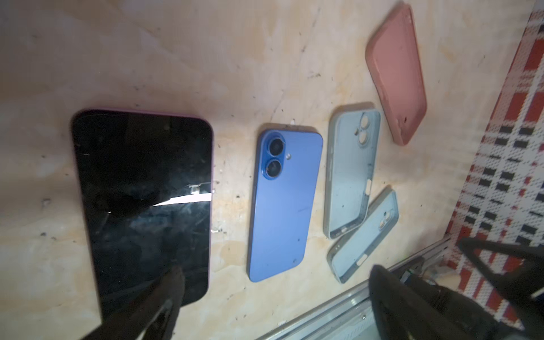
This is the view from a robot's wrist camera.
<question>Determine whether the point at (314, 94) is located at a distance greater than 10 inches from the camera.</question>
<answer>no</answer>
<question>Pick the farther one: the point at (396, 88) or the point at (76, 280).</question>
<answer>the point at (396, 88)</answer>
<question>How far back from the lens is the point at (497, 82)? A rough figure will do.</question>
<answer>17 inches</answer>
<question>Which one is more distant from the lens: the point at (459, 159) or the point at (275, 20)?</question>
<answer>the point at (459, 159)</answer>
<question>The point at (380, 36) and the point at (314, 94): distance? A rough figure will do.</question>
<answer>4 inches</answer>
